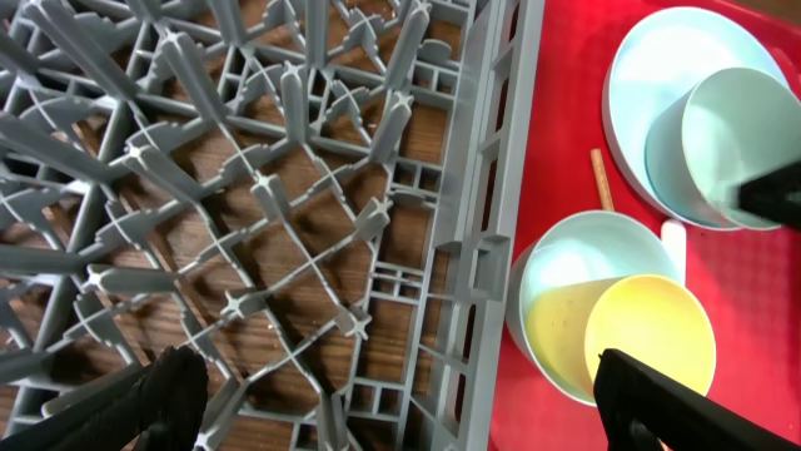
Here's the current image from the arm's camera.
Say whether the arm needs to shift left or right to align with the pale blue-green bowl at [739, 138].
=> right
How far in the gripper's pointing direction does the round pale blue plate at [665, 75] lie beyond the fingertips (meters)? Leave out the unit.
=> 0.288
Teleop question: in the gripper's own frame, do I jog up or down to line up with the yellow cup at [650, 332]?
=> down
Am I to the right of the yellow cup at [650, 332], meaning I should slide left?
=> No.
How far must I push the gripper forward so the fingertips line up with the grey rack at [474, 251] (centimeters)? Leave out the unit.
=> 11.0
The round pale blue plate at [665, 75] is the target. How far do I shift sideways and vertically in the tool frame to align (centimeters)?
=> right 22.1, up 3.7
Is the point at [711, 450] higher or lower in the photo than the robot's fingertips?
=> Lower.
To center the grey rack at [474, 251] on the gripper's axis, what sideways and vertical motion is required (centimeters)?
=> right 3.8, down 3.0
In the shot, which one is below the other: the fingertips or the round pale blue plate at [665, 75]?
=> The fingertips.
